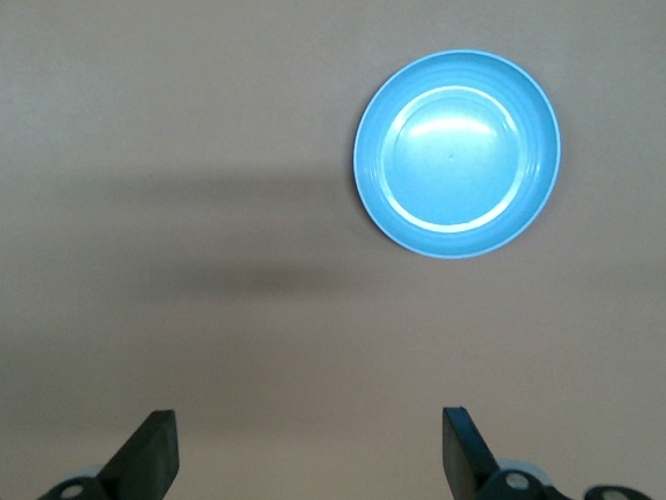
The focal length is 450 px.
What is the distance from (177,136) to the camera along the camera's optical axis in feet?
1.516

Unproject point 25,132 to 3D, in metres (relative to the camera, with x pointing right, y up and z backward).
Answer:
(-0.319, 0.122, -0.469)

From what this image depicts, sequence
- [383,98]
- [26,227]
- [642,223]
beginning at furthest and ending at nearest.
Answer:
[26,227]
[642,223]
[383,98]

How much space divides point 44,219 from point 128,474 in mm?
466

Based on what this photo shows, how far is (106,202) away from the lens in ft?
1.586

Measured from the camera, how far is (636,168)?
0.445m

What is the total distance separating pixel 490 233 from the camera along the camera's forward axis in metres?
0.456

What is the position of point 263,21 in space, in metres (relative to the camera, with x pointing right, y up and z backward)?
(-0.067, 0.219, -0.432)

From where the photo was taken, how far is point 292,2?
427mm

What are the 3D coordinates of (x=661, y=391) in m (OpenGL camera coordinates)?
(0.375, -0.162, -0.503)

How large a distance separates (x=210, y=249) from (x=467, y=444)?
1.341 ft

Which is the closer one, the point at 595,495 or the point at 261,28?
the point at 595,495

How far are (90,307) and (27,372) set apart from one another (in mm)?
121

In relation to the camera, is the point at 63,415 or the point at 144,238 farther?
the point at 63,415

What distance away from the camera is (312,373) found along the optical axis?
520 mm

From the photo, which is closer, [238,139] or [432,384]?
[238,139]

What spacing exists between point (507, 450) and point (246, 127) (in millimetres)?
474

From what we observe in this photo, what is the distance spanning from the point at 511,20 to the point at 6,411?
71.5cm

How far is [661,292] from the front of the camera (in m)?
0.475

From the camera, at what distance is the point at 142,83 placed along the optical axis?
0.452 m

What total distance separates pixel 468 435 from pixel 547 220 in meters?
0.393

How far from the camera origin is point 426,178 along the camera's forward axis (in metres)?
0.454

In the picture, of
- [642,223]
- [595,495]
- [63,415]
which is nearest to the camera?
[595,495]
